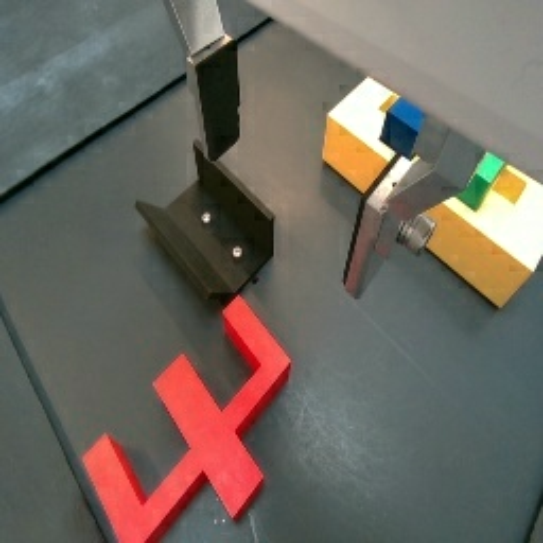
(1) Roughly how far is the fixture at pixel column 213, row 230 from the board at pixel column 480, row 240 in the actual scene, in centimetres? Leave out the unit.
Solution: 26.7
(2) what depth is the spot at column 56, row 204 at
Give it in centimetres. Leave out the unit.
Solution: 39.0
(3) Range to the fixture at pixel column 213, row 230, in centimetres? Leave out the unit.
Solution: 36.6
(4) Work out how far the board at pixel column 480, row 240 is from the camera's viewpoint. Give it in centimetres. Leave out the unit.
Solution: 30.9
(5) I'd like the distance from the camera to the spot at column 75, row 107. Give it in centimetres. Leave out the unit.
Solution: 41.8
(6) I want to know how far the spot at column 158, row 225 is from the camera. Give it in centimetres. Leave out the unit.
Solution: 33.1
